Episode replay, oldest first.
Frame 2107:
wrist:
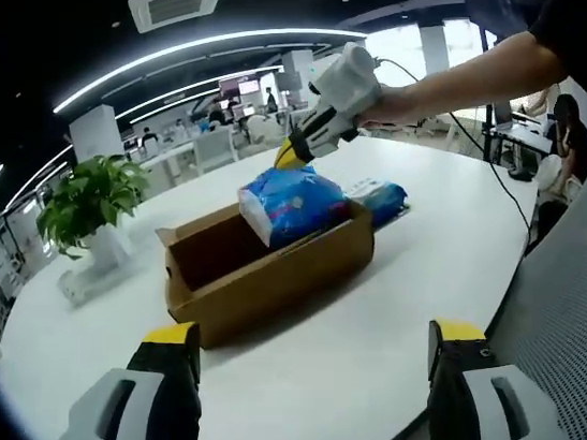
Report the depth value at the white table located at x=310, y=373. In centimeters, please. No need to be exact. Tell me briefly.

Maybe 21 centimeters.

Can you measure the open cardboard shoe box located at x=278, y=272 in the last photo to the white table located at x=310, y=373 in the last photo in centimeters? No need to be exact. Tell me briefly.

roughly 12 centimeters

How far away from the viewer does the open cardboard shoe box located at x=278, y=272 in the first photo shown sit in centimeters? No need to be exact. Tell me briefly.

Somewhere near 26 centimeters.

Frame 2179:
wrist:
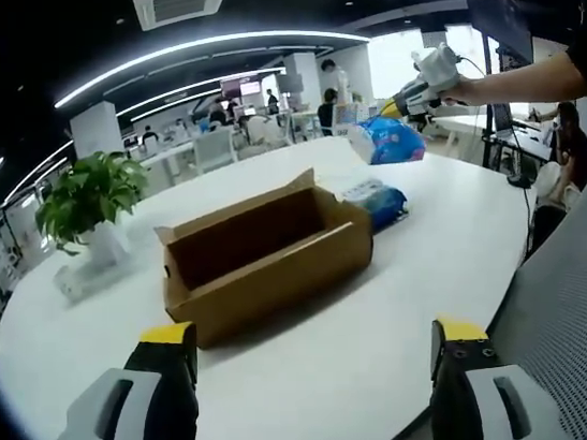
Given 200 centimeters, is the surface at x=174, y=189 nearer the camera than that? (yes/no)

Yes

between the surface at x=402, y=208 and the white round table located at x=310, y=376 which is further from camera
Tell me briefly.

Farther: the surface at x=402, y=208

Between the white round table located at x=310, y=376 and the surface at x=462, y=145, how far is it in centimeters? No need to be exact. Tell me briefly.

~265 centimeters

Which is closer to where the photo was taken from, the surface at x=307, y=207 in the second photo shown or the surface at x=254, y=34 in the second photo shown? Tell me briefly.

The surface at x=307, y=207 in the second photo shown is in front.

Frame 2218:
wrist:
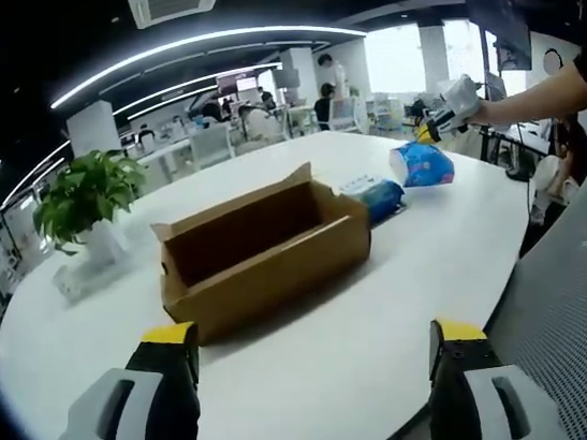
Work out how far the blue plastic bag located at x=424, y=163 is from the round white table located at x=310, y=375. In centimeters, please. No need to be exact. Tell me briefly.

My estimate is 43 centimeters.

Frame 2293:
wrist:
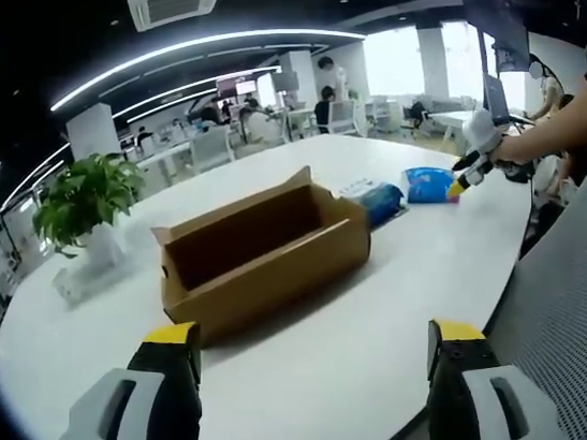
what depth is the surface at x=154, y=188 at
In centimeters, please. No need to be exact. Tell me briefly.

Around 273 centimeters.

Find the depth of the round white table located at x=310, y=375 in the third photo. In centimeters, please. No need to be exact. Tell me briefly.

Roughly 20 centimeters.

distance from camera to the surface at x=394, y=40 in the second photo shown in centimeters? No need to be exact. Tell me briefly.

About 384 centimeters.

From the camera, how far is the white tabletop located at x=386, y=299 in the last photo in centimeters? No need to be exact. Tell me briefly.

It's about 27 centimeters away.

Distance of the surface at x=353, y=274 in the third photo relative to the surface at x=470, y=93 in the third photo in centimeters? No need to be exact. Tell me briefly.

It's about 38 centimeters.

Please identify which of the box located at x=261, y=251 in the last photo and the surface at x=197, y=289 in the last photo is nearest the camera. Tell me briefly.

The surface at x=197, y=289 in the last photo, I think.

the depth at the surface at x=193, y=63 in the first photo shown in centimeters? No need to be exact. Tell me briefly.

It's about 410 centimeters away.

